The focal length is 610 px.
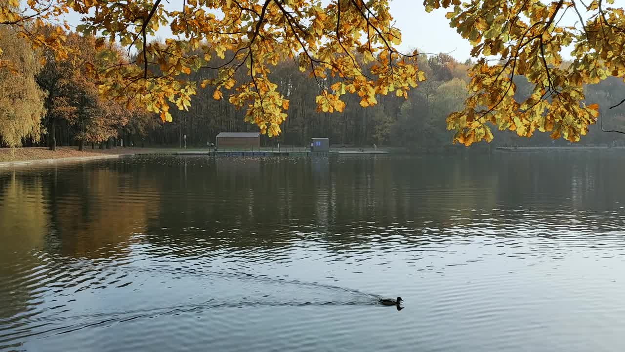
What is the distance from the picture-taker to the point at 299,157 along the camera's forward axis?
2837 inches

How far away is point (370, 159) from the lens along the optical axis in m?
66.1

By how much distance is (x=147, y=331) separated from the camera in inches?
361

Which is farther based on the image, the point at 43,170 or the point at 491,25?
the point at 43,170

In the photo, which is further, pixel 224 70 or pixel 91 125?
pixel 91 125

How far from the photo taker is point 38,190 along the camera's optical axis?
1132 inches

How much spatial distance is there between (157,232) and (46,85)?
50155 mm

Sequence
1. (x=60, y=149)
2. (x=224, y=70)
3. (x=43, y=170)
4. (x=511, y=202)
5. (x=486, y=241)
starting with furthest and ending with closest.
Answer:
1. (x=60, y=149)
2. (x=43, y=170)
3. (x=511, y=202)
4. (x=486, y=241)
5. (x=224, y=70)

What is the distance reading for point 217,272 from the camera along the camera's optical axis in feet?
41.2

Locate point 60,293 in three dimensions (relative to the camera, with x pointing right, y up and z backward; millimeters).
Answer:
(-4505, -2093, -10875)

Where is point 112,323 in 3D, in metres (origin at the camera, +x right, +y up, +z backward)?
(-3.10, -2.28, -9.39)

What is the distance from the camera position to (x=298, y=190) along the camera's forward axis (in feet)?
98.5

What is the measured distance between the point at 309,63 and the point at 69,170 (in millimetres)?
38626

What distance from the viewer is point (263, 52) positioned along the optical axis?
9.61 metres

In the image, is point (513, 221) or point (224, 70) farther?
point (513, 221)

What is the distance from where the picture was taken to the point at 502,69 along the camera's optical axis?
24.3 ft

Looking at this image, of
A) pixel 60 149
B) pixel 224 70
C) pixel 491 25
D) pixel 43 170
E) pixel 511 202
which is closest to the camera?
pixel 491 25

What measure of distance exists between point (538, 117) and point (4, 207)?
20995 millimetres

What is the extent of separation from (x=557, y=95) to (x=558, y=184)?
29.7m

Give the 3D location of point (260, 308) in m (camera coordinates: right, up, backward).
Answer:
(-0.88, -2.24, -10.27)

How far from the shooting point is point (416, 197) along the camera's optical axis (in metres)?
27.1

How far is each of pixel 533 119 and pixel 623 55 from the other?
3.85 feet

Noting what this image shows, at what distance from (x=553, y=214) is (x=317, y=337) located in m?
15.2
